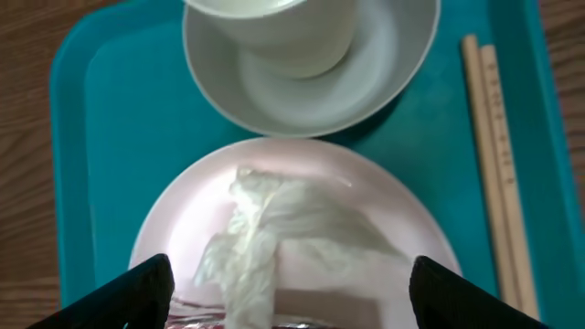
does the small white bowl at (281,106) fall within 22 centimetres of gripper tips
Answer: Yes
